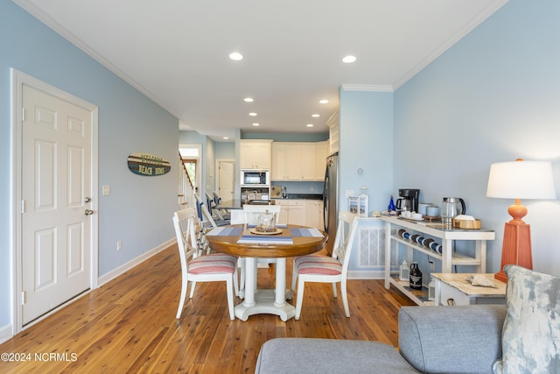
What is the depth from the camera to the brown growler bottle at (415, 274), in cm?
273.6
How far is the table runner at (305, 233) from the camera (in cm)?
264.5
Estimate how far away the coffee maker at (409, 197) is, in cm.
306.6
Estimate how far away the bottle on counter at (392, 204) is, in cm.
342.0
